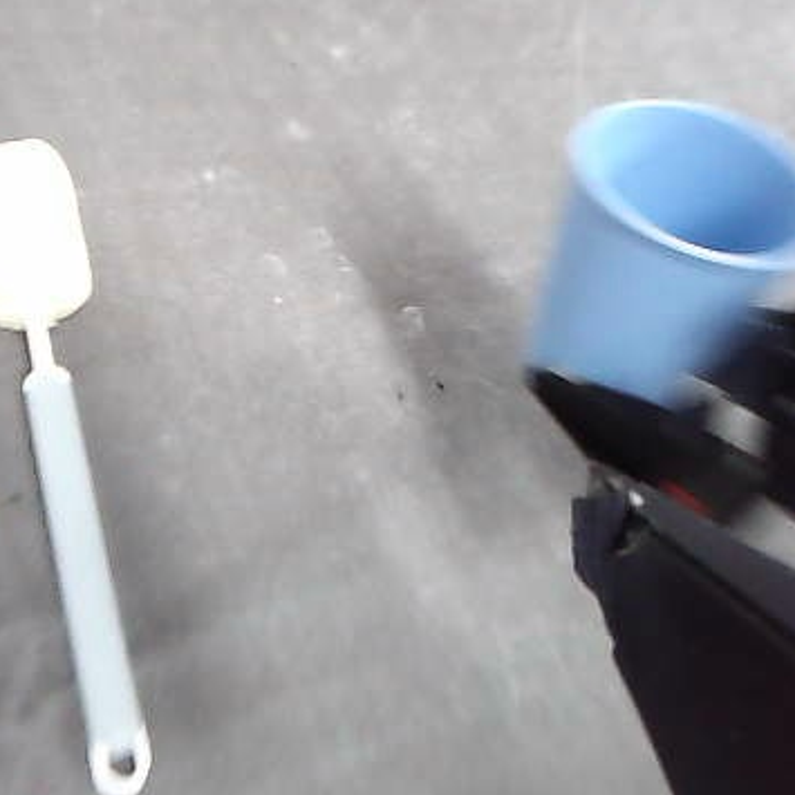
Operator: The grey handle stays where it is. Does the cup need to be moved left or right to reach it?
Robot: Left
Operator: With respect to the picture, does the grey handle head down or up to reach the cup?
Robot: Up
